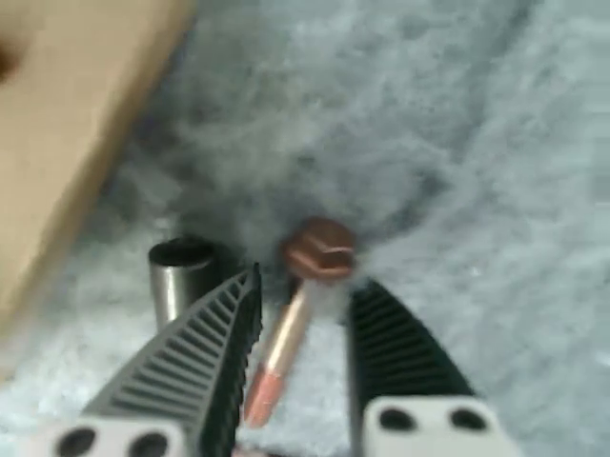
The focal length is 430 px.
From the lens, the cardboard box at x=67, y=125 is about 4.2 inches away.
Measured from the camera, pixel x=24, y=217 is 4.6 inches away.
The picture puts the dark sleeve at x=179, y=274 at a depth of 4.6 inches.
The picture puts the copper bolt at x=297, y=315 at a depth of 5.0 inches.
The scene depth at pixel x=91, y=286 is 5.1 inches.
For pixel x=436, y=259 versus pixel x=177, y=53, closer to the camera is pixel x=177, y=53.
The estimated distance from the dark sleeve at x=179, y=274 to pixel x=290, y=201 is 1.4 inches.
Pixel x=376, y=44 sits 4.1 inches from the camera.
